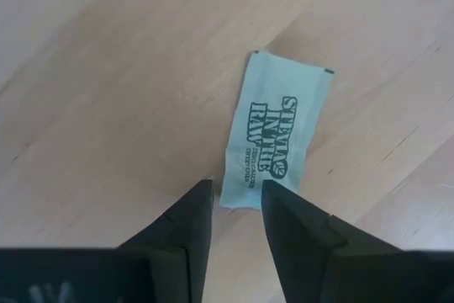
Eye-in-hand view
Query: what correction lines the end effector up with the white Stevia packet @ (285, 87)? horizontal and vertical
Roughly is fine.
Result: Right: 2 cm / up: 4 cm.
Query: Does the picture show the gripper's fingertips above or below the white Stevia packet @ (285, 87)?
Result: Below.
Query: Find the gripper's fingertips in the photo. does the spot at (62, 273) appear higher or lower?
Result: Lower.
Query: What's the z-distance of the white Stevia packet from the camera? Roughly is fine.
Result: 10 cm.
